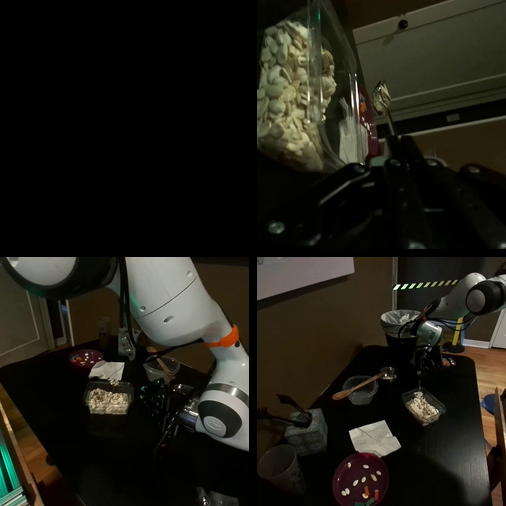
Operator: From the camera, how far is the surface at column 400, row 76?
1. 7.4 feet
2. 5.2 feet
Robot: 1
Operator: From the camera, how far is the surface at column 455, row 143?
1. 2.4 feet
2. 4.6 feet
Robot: 2
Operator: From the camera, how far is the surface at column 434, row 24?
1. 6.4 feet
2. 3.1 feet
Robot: 1
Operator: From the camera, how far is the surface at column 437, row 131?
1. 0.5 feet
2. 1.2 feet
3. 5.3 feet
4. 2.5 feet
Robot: 3
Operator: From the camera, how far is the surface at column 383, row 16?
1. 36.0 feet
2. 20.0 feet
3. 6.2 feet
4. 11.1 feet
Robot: 3
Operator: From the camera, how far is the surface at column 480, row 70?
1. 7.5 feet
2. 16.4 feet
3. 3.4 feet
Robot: 1
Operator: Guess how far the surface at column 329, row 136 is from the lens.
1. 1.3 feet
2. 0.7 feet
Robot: 1
